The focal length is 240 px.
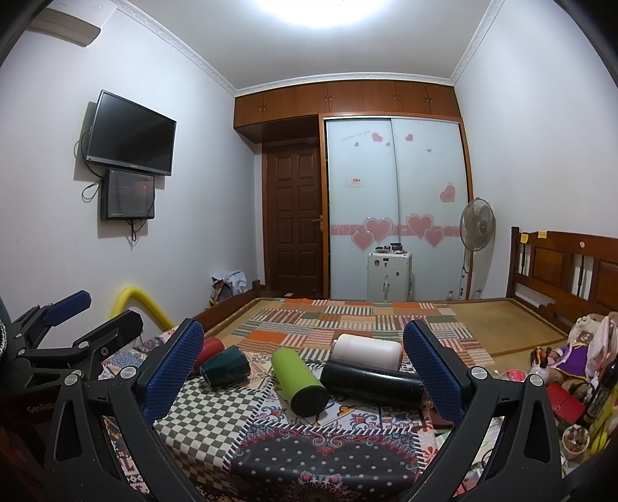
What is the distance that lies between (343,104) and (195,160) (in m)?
1.60

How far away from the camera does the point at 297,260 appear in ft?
10.16

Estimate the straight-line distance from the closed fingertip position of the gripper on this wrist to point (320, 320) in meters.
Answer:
1.18

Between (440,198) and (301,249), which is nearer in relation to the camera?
(440,198)

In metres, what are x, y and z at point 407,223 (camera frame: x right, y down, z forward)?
(1.034, -0.326, 2.171)

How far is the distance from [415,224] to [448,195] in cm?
49.2

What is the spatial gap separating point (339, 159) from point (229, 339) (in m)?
1.98

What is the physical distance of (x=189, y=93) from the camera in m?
1.58

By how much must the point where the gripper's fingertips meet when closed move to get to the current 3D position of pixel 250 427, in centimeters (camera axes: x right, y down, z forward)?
(-8.3, 23.3, 16.8)

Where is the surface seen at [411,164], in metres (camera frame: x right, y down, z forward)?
(1.086, -0.913, 2.083)

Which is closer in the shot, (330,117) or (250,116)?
(330,117)

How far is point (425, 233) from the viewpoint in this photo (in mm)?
2134

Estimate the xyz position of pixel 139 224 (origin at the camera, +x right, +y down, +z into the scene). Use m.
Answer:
(-1.053, -0.207, 1.277)

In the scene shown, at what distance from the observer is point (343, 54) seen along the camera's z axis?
1.65 meters

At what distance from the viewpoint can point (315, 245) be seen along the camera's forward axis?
3.02m

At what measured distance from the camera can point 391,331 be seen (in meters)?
1.05

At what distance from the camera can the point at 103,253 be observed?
100.3cm

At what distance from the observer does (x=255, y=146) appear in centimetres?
303.1

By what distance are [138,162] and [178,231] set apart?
2.202ft

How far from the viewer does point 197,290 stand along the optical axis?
1943 mm

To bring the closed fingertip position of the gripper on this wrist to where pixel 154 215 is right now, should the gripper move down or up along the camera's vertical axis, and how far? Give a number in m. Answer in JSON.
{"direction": "up", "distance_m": 0.302}

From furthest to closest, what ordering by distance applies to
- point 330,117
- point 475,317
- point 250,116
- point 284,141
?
point 284,141 → point 250,116 → point 330,117 → point 475,317

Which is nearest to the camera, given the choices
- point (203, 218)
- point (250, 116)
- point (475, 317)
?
point (475, 317)

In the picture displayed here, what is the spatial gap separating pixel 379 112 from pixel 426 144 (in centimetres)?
58.3

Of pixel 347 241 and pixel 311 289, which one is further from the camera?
pixel 311 289

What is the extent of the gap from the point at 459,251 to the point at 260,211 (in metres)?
2.48

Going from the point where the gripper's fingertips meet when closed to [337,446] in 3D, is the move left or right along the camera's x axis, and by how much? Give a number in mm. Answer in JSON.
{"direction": "right", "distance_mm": 49}
